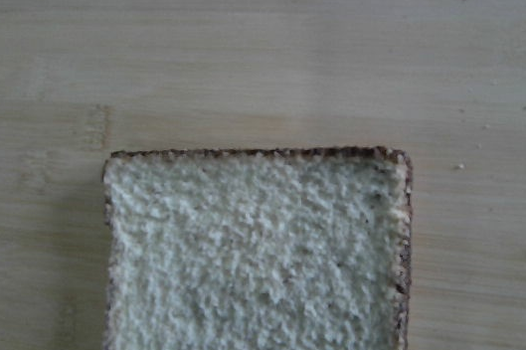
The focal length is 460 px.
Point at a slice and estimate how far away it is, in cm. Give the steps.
Pixel: (260, 268)
Opposite edges: (109, 283), (409, 283)
Apparent span = 409 − 109 = 300 px
Real span ≈ 10.5 cm
Distance = focal length × real span ÷ apparent span = 460 × 10.5 ÷ 300 = 16.1 cm
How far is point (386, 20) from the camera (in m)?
0.17
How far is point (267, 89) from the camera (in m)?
0.18
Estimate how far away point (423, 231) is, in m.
0.16
